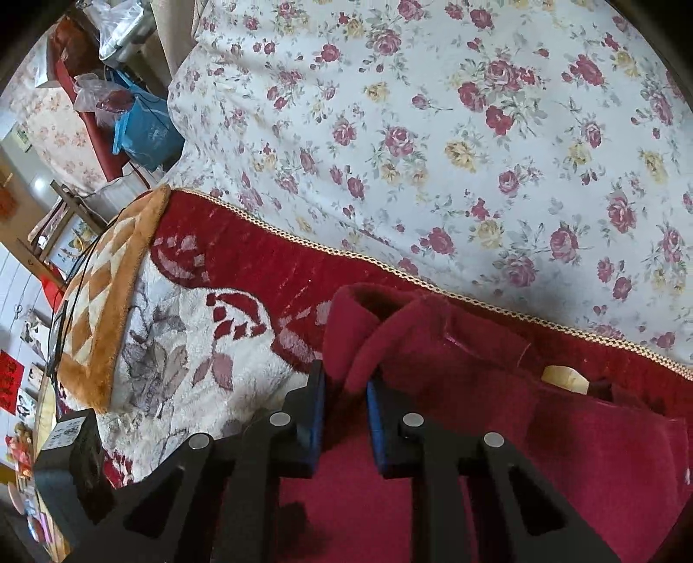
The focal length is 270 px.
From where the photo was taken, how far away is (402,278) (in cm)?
27.6

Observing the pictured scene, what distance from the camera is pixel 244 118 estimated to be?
0.978 ft

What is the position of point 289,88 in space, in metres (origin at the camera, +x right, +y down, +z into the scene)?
(-0.067, -0.264, 0.253)

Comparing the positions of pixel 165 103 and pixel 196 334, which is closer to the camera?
pixel 196 334

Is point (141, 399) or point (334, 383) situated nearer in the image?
point (334, 383)

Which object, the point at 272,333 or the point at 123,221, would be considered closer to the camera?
the point at 272,333

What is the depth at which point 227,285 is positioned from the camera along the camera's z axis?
0.340 meters

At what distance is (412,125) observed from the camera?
189 mm

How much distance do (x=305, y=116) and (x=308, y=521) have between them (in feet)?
1.188

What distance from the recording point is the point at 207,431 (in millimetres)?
220

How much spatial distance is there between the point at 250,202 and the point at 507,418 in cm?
40.2

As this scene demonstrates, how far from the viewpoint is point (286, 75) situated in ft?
0.797

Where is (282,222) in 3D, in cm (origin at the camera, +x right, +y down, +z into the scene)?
(-8.2, -10.4, 34.9)

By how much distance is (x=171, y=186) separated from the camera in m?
0.450

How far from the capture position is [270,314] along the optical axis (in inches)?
11.76

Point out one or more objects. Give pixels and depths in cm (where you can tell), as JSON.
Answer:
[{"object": "red garment", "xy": [454, 346]}, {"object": "black box", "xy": [73, 459]}, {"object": "blanket", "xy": [182, 346], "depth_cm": 31.6}]

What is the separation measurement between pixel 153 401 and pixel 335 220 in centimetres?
34.3

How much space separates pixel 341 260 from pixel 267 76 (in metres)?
0.284
